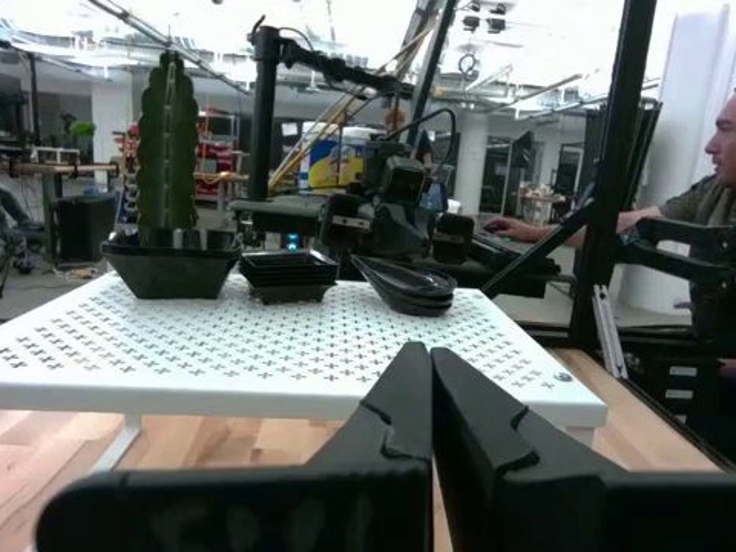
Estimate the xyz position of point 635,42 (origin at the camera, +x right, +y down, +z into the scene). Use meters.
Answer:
(0.365, -0.319, 0.659)

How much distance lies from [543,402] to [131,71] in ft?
15.296

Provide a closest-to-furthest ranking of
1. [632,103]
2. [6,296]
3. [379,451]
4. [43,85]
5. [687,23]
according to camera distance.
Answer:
[379,451], [632,103], [6,296], [687,23], [43,85]

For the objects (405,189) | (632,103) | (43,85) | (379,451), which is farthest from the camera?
(43,85)

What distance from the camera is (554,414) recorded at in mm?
241

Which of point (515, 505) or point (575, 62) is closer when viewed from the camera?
point (515, 505)

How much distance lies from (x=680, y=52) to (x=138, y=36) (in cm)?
402.3

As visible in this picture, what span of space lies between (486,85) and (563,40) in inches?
24.58

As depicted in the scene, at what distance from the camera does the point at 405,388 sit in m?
0.082

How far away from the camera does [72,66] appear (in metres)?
4.054

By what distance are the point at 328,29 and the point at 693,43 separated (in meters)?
2.553

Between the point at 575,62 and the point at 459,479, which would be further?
the point at 575,62

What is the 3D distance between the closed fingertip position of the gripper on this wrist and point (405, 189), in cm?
44.6

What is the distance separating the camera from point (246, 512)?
0.036m

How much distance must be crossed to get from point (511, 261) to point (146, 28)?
417.6cm

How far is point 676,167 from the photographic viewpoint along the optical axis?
11.013 ft

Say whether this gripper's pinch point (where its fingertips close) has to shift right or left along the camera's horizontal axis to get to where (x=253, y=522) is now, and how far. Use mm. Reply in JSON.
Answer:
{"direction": "left", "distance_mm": 23}

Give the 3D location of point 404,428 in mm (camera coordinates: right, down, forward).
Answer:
(5, 21, 68)

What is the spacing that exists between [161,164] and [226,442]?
32.2cm

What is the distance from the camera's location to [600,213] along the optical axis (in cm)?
72.5

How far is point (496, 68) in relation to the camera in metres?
3.750

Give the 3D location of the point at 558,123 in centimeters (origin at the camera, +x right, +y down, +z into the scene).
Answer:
(142.7, -113.9, 365.0)

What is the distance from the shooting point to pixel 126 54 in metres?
4.041

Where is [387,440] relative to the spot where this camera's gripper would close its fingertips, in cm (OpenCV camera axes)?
(-1.2, 0.1, -4.4)

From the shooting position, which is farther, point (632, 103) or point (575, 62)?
point (575, 62)

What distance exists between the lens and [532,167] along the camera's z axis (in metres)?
3.488

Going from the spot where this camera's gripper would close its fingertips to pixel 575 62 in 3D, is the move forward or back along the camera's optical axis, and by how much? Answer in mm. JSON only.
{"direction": "forward", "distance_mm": 3523}
